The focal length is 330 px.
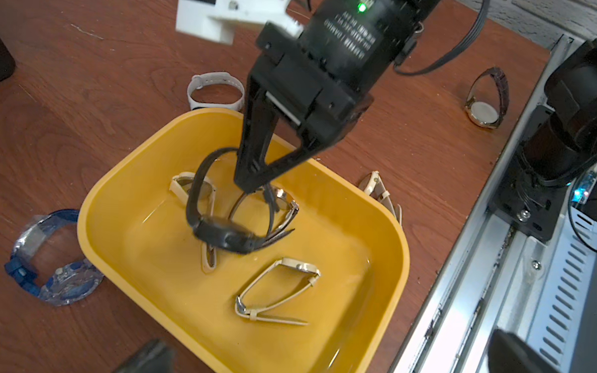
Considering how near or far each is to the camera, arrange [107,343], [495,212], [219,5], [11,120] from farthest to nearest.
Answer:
[11,120], [495,212], [107,343], [219,5]

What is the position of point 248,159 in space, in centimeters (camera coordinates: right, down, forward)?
(-3.4, -1.9, 24.4)

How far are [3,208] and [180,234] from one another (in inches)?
6.57

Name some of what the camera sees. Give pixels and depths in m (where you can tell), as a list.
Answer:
- black plastic-strapped watch (220, 236)
- shallow yellow plastic storage box (133, 247): 0.323 m

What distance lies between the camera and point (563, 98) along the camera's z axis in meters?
0.30

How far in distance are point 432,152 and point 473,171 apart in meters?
0.05

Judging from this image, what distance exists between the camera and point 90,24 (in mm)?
475

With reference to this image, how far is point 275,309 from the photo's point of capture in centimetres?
30.5

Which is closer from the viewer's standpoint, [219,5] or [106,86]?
[219,5]

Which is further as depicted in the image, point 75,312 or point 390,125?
point 390,125

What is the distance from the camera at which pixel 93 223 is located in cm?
28.0

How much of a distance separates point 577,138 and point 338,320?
0.914 feet

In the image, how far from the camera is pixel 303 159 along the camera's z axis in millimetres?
209

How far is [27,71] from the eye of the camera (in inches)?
16.82

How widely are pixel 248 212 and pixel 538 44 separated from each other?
1.976ft

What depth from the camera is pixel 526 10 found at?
534mm

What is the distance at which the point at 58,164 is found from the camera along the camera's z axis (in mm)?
371

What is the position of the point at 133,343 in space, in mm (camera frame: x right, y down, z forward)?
(-130, 116, 296)
